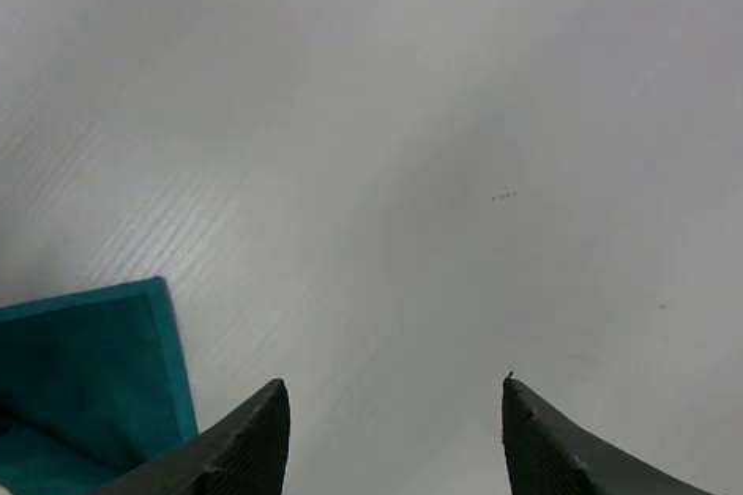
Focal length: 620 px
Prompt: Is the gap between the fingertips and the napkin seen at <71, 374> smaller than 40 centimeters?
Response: Yes.

